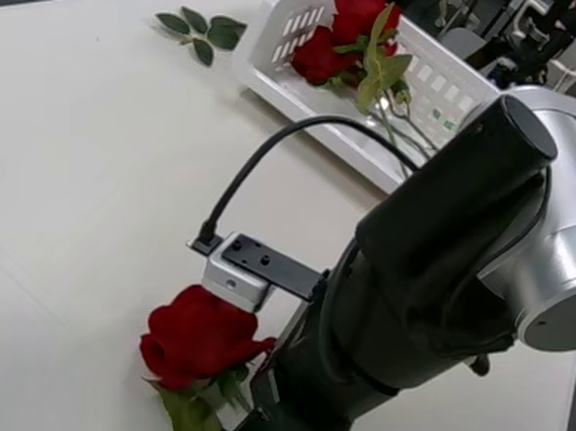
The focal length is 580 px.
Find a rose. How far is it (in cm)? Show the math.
Position in the image: (196, 335)
Opposite edges: (179, 294), (220, 373)
Span in pixels = sqrt((220 - 179)**2 + (373 - 294)**2) = 89 px
Actual span ~ 6.2 cm
Depth = focal length * actual span / span in pixels = 580 * 6.2 / 89 = 40.4 cm
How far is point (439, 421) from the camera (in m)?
0.517
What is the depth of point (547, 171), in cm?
24.5
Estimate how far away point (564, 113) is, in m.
0.305
